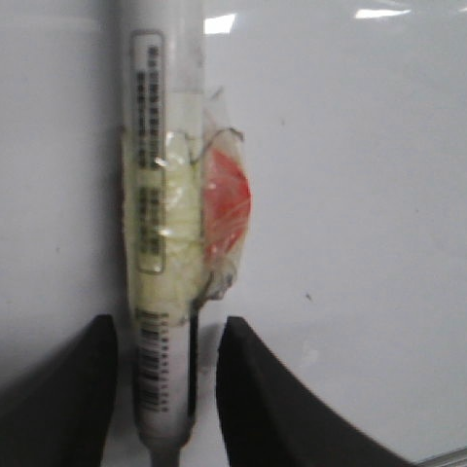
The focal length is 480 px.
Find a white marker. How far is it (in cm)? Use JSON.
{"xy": [161, 29], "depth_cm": 7.8}
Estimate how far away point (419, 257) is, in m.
0.138
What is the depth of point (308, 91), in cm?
11.3
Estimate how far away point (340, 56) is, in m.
0.112
